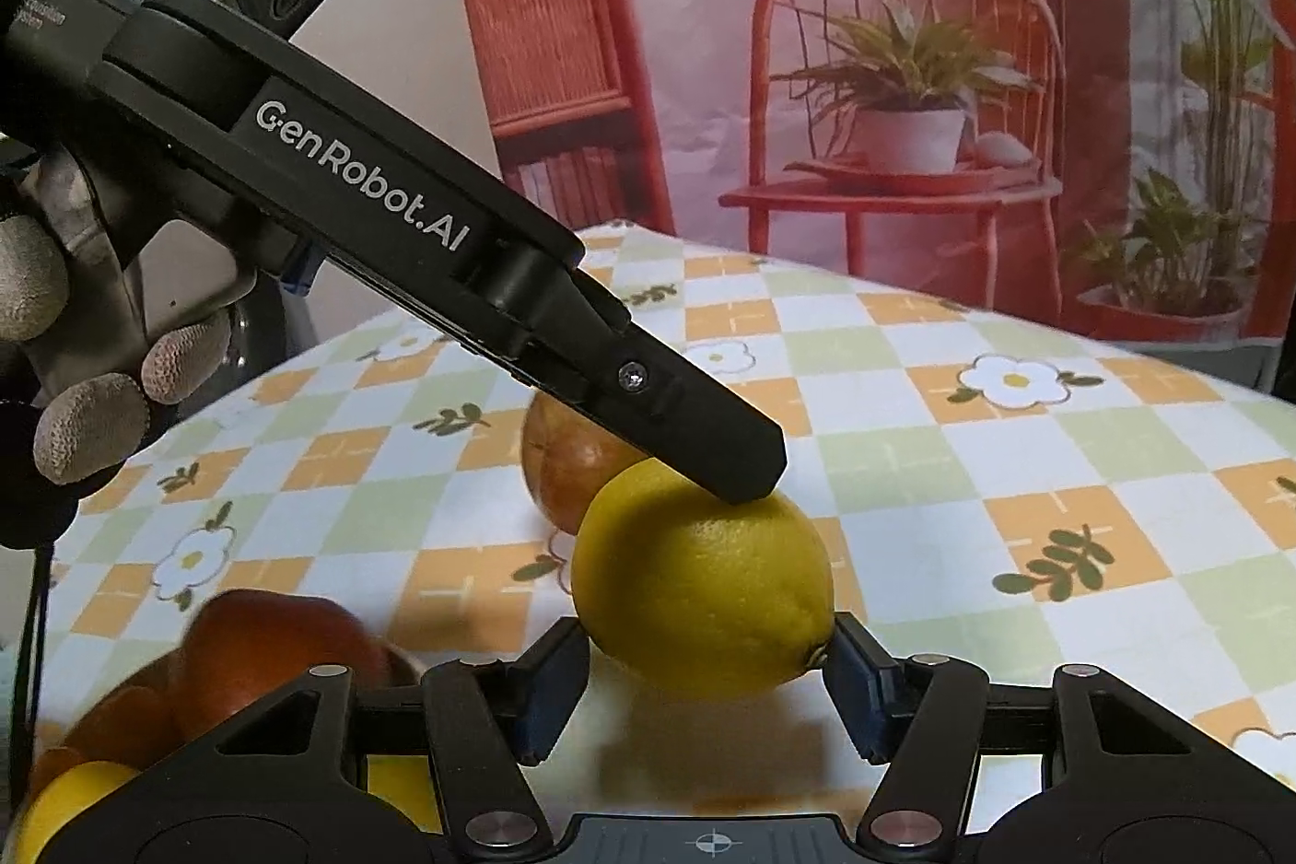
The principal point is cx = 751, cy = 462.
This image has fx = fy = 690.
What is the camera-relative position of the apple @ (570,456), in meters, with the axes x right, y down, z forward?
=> (-0.044, -0.003, 0.224)
